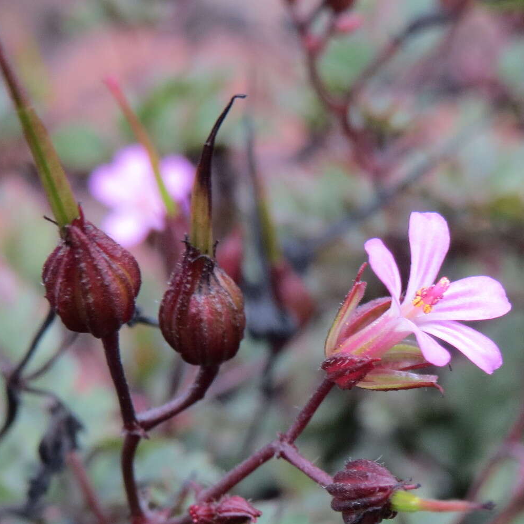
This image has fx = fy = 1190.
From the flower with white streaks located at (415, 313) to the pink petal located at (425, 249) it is 0.005m.
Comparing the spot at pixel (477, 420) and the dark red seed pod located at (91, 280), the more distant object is the spot at pixel (477, 420).
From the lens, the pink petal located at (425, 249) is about 0.082m away.
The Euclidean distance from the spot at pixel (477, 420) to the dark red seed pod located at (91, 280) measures 0.078m.
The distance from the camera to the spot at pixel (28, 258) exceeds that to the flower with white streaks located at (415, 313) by 0.066m.
